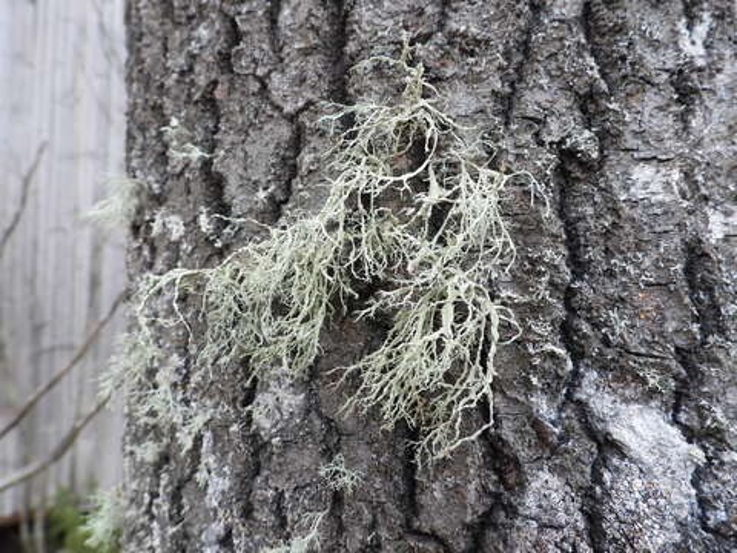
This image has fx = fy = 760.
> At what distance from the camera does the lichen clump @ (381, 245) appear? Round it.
~18 centimeters
